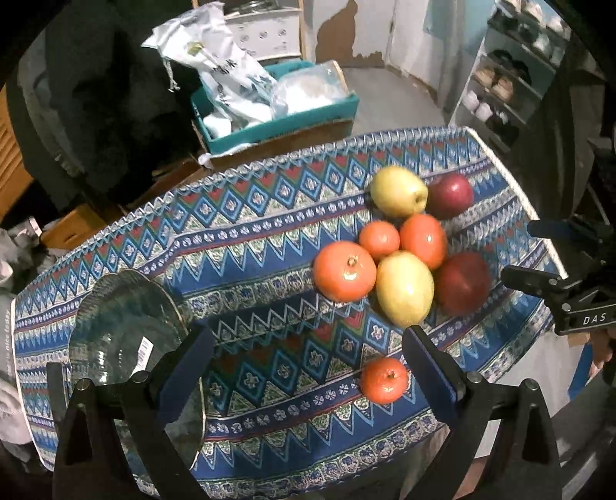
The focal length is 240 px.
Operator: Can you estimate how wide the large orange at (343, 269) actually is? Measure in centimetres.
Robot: 6.3 cm
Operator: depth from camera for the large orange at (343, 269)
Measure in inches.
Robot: 8.6 in
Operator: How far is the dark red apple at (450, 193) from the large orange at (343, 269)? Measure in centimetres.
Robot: 18.6 cm
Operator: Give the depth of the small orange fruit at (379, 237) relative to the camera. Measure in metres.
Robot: 0.250 m
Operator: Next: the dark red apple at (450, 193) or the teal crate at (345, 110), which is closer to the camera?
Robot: the dark red apple
